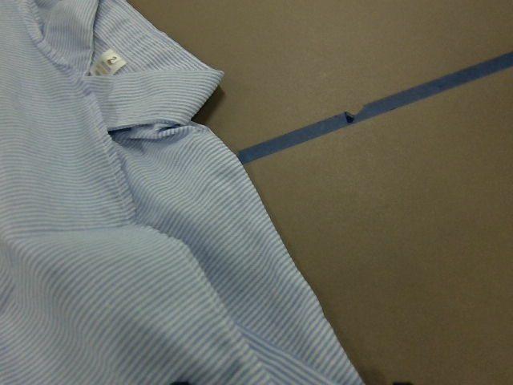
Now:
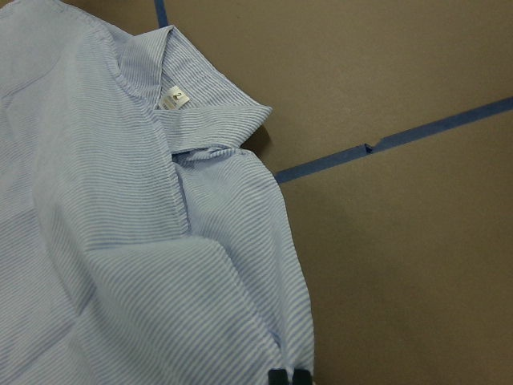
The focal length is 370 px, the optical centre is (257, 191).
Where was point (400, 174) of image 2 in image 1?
[389, 146]
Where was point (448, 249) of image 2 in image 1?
[454, 234]
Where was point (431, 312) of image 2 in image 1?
[437, 316]
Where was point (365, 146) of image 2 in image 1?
[345, 115]
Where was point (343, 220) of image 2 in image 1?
[321, 204]
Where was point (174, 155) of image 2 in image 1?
[112, 131]
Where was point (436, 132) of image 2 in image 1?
[430, 95]
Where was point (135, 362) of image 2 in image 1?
out of view
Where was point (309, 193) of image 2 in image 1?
[279, 174]
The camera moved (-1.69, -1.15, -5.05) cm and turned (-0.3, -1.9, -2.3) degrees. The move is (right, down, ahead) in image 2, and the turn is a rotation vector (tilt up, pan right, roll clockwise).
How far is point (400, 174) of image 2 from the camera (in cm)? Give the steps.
In image 1: (389, 146)
Lens distortion: small
Without the rotation = (389, 146) rotated by (0.3, 1.9, 2.3) degrees = (405, 149)
Shift in y = 149 - 174 = -25 px
Pixels from centre = 149 - 191 = -42 px
Depth = (focal length × move down - pixels from centre × move ahead) / shift = (370 × (-1.15) - (-42) × (-5.05)) / (-25) = (-425.5 - 212.1) / (-25) = -637.6 / (-25) = 25.5 cm
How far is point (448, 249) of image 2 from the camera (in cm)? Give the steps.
In image 1: (454, 234)
Lens distortion: small
Without the rotation = (454, 234) rotated by (0.3, 1.9, 2.3) degrees = (468, 241)
Shift in x = 468 - 448 = 20 px
Pixels from centre = 468 - 257 = 211 px
Depth = (focal length × move right - pixels from centre × move ahead) / shift = (370 × (-1.69) - 211 × (-5.05)) / 20 = (-625.3 - (-1065.55)) / 20 = 440.25 / 20 = 22.0 cm
